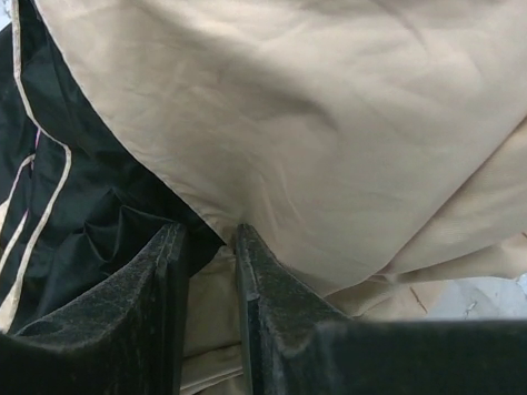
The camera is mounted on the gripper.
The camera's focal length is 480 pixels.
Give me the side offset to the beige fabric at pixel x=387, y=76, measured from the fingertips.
right 3.1 cm
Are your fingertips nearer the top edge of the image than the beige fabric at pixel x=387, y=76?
no
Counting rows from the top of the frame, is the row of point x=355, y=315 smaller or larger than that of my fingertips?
larger
